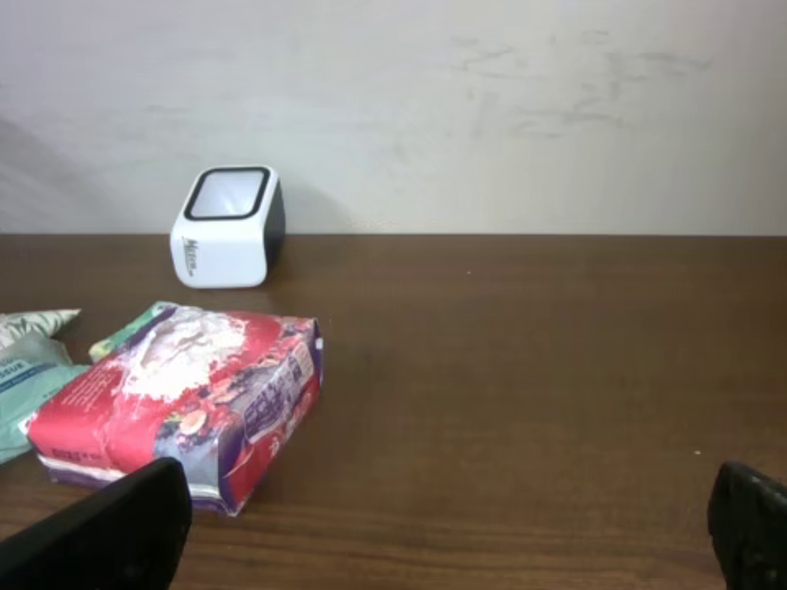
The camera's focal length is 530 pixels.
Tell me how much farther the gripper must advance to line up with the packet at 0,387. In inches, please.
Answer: 7.8in
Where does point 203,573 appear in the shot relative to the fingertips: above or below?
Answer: Below
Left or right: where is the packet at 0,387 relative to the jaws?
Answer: Left
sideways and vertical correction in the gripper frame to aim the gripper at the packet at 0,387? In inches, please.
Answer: 10.9in to the left / 4.6in down
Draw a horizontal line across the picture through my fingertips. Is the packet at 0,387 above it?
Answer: Yes
